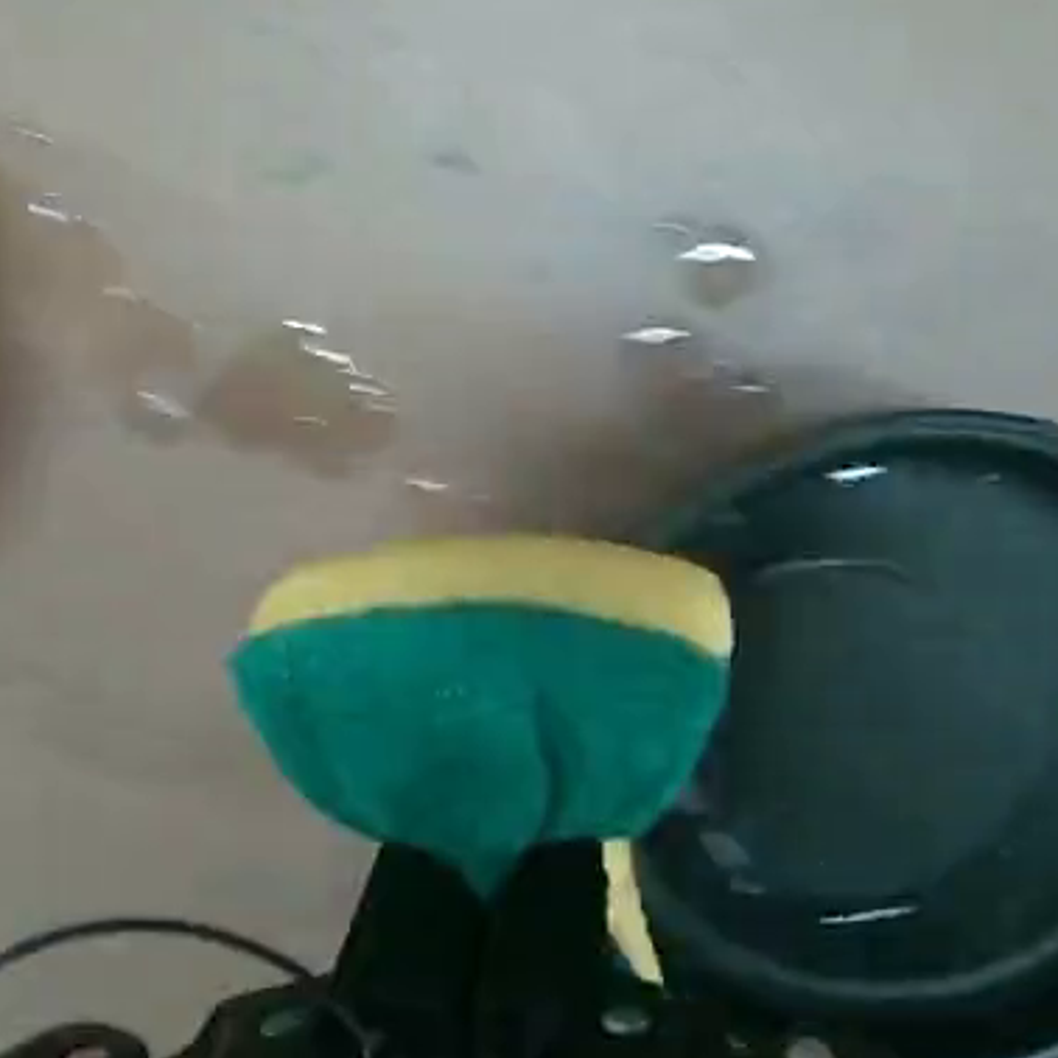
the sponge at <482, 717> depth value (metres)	0.138
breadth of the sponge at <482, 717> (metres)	0.062
